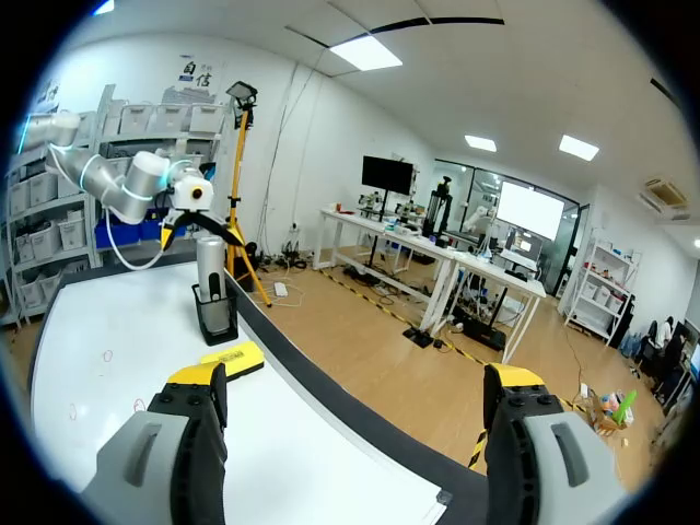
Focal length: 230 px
How far do you reckon pixel [361, 114] is from the probe @ [212, 269]?
377.4 cm.
How far do you reckon pixel [423, 382] is from pixel [338, 125]?
333.7 cm.
How far do you reckon pixel [223, 314] is from pixel [263, 410]?
18.4 cm.
How far do you reckon pixel [381, 73] is from pixel [325, 428]?
352.0 cm.
What depth does the camera see the probe @ [212, 269] at?
34.8 cm.
depth of pixel [361, 114]
315.7 cm.
What's the distance from my viewpoint to pixel [263, 410]?
27.0 cm.
how far away is pixel [338, 125] from the camera in this shot
292.6 cm.
